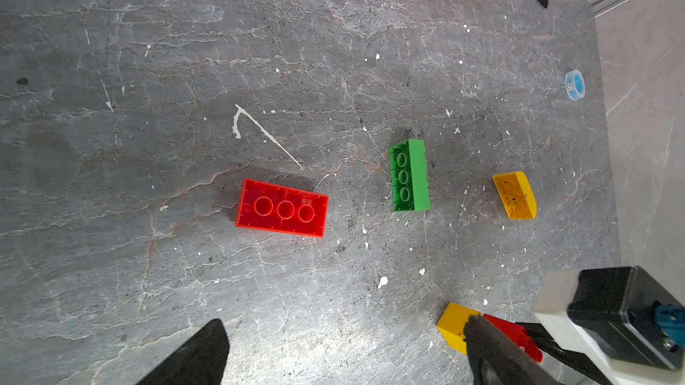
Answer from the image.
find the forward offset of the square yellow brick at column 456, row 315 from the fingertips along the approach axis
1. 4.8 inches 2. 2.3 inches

1

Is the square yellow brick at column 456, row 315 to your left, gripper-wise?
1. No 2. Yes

1

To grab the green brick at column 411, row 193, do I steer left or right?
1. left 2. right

2

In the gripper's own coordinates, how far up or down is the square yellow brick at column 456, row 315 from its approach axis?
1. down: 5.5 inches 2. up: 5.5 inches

1

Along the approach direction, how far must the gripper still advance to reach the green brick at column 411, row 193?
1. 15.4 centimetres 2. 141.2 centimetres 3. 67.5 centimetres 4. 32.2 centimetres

1

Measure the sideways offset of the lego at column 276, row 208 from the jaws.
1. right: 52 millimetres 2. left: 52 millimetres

2

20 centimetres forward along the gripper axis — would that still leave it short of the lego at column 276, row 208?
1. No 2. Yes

1

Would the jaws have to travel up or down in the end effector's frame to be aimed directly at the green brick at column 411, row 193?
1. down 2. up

1

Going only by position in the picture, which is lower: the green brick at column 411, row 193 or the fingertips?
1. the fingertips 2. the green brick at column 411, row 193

1

